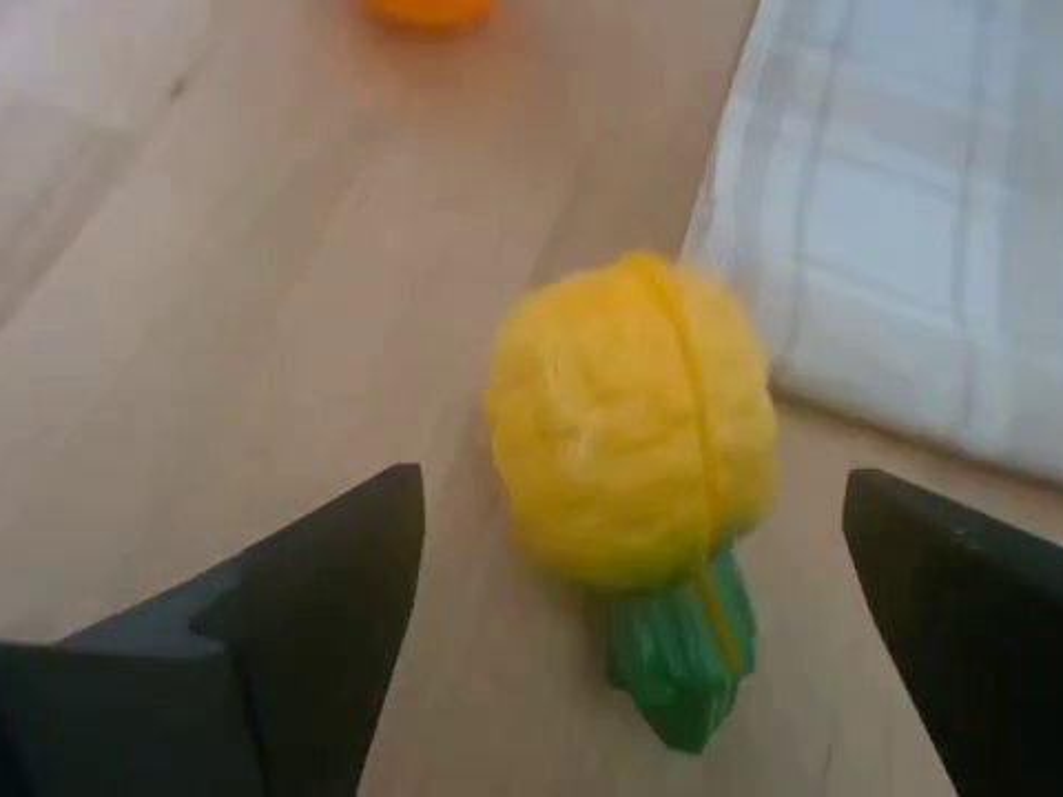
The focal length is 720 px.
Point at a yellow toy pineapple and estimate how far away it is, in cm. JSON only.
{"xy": [632, 435], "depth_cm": 10.7}
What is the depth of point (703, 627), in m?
0.113
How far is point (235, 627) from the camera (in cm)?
6.2
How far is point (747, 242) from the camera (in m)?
0.167
